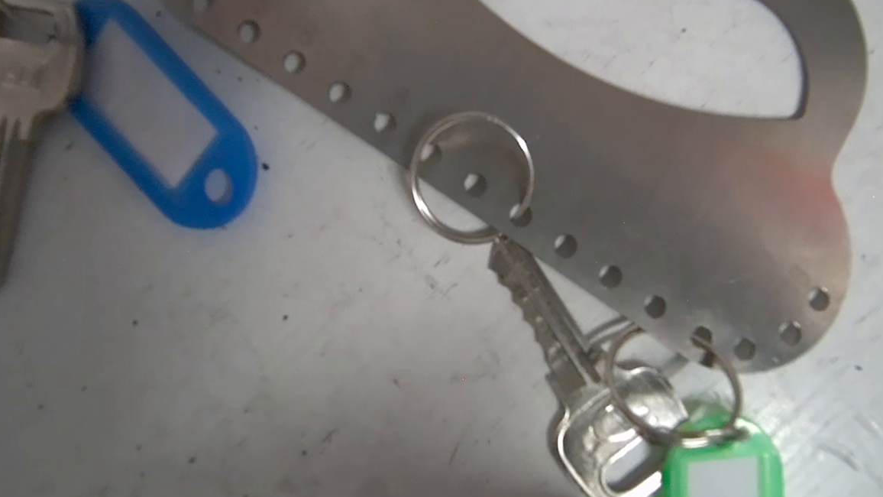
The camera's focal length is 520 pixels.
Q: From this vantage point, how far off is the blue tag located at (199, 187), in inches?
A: 3.9 inches
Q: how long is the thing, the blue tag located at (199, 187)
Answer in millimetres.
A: 44 millimetres
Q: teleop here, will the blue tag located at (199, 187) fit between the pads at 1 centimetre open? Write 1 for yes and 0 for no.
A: 0
